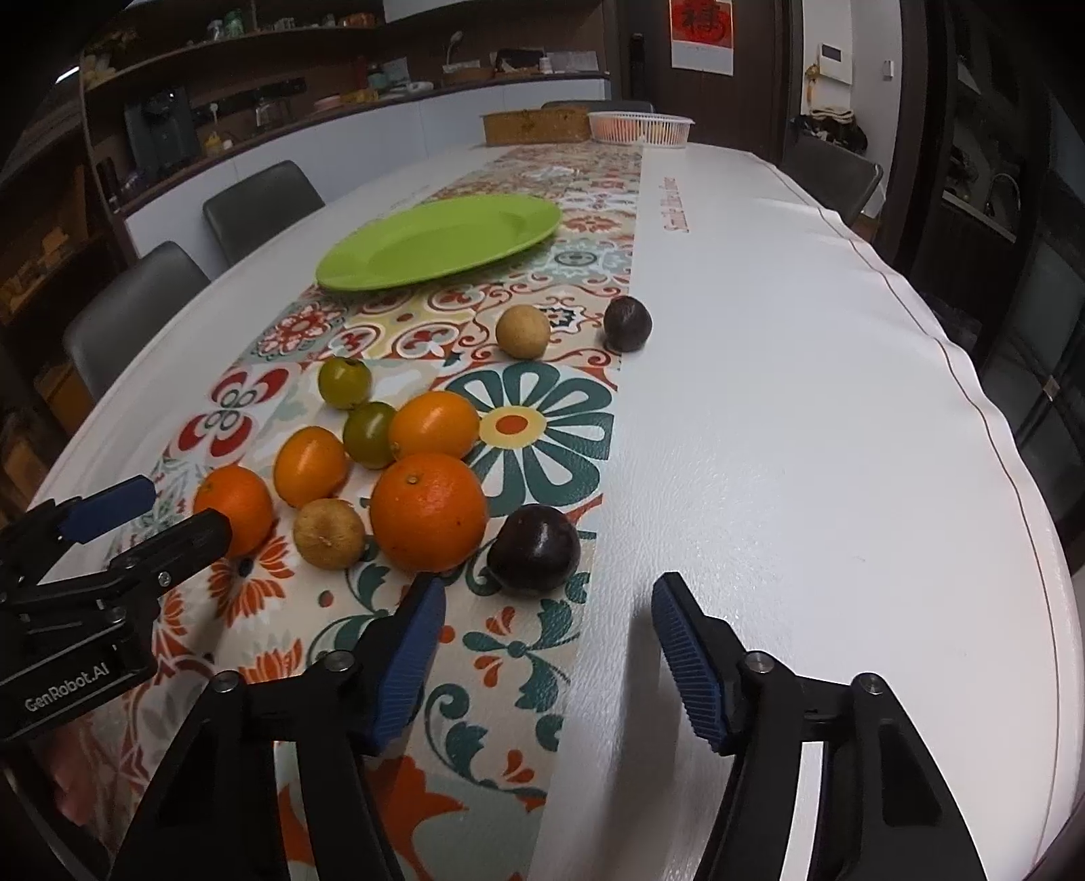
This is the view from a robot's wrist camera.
The green plate lies at roughly 34 centimeters from the camera.
The estimated width of the dark fruit near (536, 545) is 3 centimeters.
The distance from the camera to the white basket is 73 centimeters.
From where the picture was taken, the dark fruit near (536, 545) is about 12 centimeters away.
